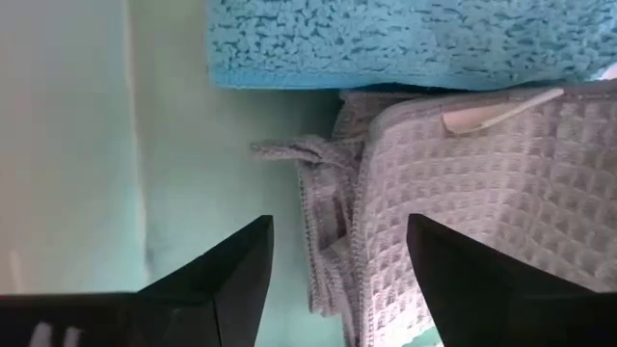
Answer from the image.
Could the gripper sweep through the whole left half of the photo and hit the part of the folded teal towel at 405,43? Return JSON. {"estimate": "no"}
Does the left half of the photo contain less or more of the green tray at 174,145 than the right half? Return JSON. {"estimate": "more"}
